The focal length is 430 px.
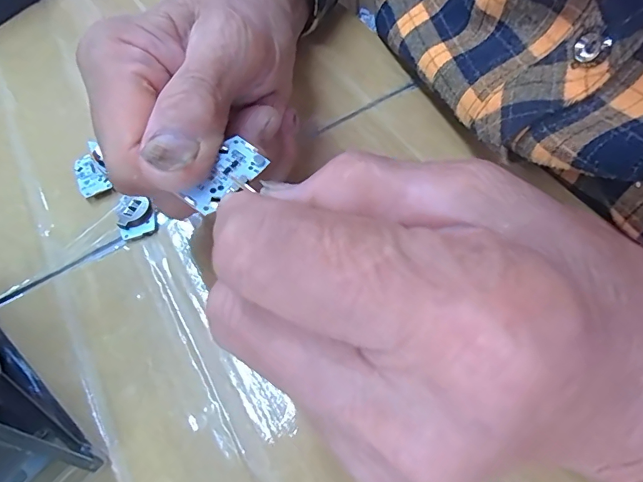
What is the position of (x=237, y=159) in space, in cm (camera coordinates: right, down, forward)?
(-2.8, -2.7, 14.1)

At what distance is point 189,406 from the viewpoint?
168mm

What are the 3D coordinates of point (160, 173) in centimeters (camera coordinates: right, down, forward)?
(-4.6, -1.9, 12.2)

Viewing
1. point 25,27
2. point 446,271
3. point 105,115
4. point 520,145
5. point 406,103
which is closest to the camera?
point 446,271

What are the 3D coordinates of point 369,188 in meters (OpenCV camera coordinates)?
(0.012, -0.014, 0.111)

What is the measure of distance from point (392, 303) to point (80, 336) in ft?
0.557

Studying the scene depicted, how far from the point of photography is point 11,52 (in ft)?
1.027

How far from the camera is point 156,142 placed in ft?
0.424

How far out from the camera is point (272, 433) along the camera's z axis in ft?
0.532

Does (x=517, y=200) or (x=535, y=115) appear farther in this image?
(x=535, y=115)

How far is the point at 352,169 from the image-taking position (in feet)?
0.370

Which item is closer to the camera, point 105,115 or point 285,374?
point 285,374

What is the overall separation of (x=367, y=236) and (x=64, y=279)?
0.185m

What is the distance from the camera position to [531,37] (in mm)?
192

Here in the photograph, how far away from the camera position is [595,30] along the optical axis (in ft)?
0.547

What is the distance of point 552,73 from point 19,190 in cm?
27.1

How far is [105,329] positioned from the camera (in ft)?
0.619

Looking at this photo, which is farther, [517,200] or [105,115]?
[105,115]

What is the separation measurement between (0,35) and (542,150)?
0.385m

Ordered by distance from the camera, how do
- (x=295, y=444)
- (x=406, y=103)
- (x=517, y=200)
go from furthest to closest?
1. (x=406, y=103)
2. (x=295, y=444)
3. (x=517, y=200)

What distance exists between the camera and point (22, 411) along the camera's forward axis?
0.475 ft

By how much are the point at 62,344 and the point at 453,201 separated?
0.176 m
